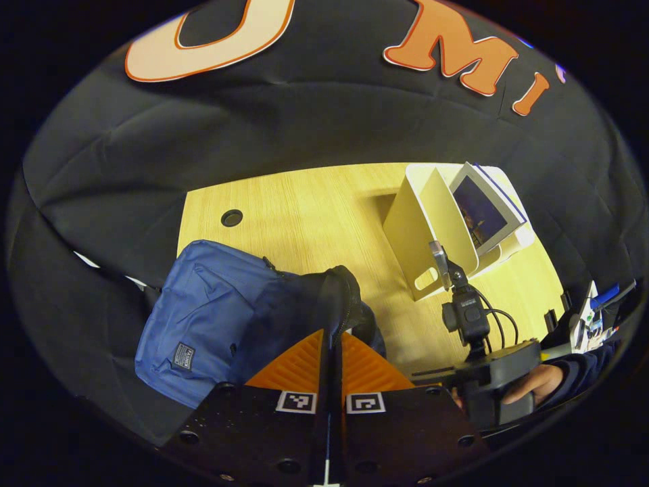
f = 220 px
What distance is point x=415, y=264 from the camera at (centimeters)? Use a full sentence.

Point x=415, y=264 is at a depth of 39.8 cm.

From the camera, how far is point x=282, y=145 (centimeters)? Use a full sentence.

Seen from the camera, point x=282, y=145 lies at a depth of 48.5 cm.

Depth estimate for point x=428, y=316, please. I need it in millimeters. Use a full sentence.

The distance between the lens and point x=428, y=316 is 400 mm.

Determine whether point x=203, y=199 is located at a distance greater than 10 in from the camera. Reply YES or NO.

YES

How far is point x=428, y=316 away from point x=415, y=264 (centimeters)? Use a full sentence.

In the real scene, point x=428, y=316 and point x=415, y=264 are separated by 13.7 cm, point to point.

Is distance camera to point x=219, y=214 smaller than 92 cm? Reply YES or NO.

YES

